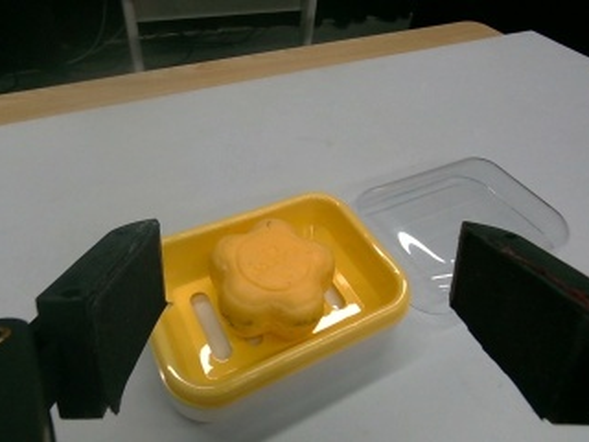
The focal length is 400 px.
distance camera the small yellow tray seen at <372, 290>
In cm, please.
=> Around 22.2cm.
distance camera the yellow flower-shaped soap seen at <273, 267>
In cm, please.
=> Around 19.3cm.
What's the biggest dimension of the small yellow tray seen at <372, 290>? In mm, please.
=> About 128mm, I think.
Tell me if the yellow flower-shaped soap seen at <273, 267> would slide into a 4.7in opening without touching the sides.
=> Yes.
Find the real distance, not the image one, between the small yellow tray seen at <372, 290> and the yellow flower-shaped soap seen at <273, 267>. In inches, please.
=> Roughly 2.5in in a straight line.
